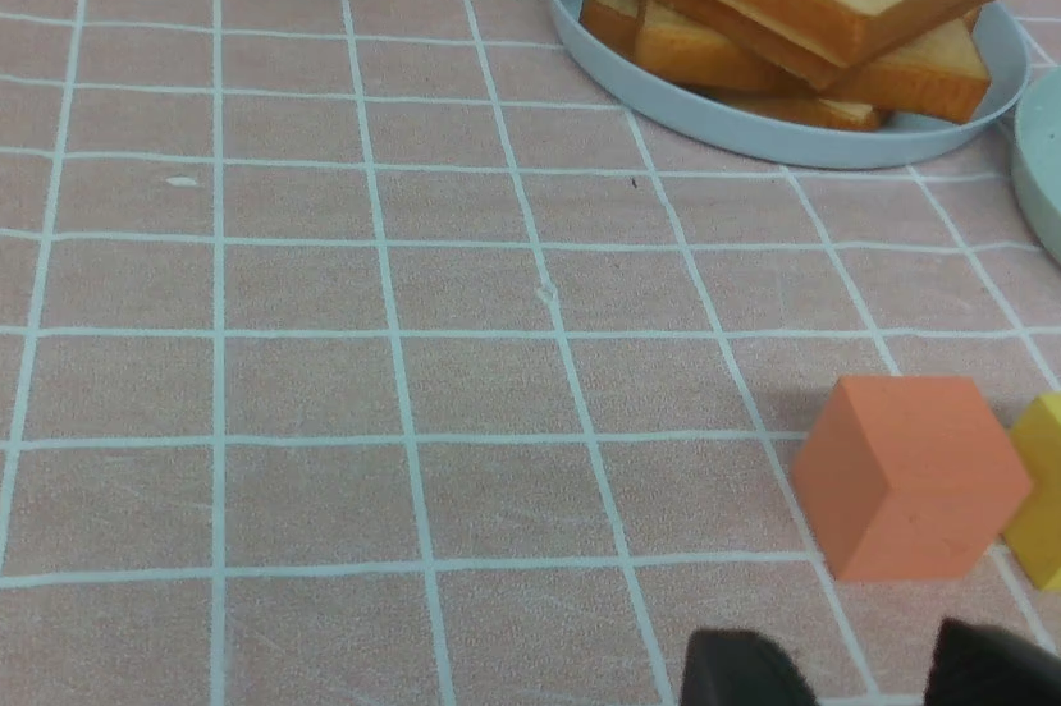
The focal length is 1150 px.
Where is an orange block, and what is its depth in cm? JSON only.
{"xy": [908, 470], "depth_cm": 26.3}
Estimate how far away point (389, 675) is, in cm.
25.0
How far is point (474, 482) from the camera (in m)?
0.291
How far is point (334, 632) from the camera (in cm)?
25.6
